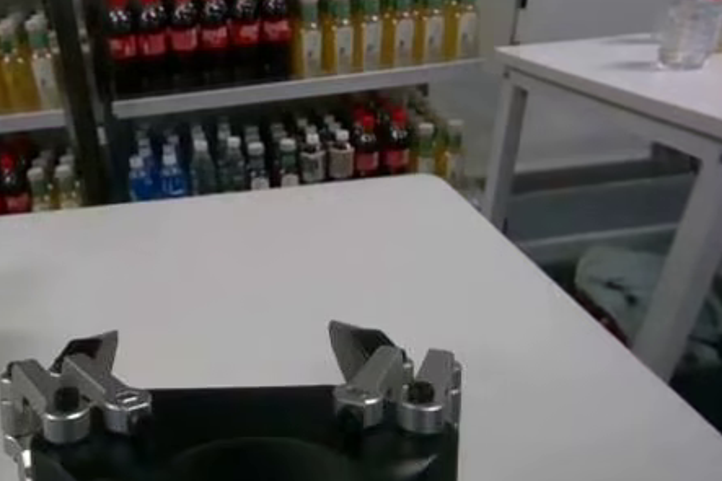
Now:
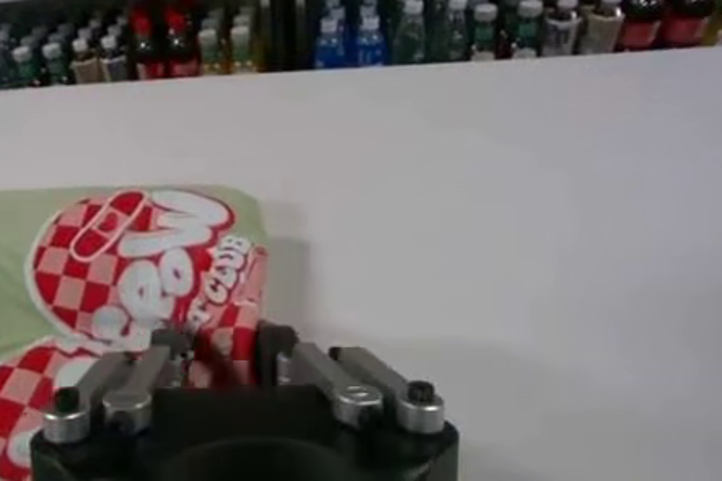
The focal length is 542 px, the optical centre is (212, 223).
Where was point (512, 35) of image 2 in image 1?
[280, 164]
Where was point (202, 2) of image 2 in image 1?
[36, 144]
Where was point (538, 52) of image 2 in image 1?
[300, 177]
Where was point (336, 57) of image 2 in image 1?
[145, 187]
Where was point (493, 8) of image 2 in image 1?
[260, 145]
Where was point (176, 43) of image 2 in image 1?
[8, 180]
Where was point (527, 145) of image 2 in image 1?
[142, 254]
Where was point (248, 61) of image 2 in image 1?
[73, 192]
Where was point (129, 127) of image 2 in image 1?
out of view
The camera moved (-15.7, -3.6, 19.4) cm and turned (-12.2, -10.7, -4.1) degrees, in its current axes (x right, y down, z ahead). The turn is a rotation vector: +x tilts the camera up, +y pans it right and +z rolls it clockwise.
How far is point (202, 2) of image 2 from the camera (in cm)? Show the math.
Match in image 1: (36, 144)
Lens distortion: small
With the camera's turn undone = (36, 144) rotated by (12.2, 10.7, 4.1) degrees = (146, 17)
Shift in x = 146 - 202 = -56 px
Pixels from centre = 146 - 212 = -66 px
Depth = (focal length · move right - pixels from centre · move ahead) / shift = (542 · (-15.7) - (-66) · 19.4) / (-56) = (-8509.4 - (-1280.4)) / (-56) = -7229 / (-56) = 129.1 cm
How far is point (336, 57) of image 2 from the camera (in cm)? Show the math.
Match in image 1: (145, 187)
Lens distortion: small
With the camera's turn undone = (145, 187) rotated by (12.2, 10.7, 4.1) degrees = (253, 67)
Shift in x = 253 - 336 = -83 px
Pixels from centre = 253 - 212 = 41 px
Depth = (focal length · move right - pixels from centre · move ahead) / shift = (542 · (-15.7) - 41 · 19.4) / (-83) = (-8509.4 - 795.4) / (-83) = -9304.8 / (-83) = 112.1 cm
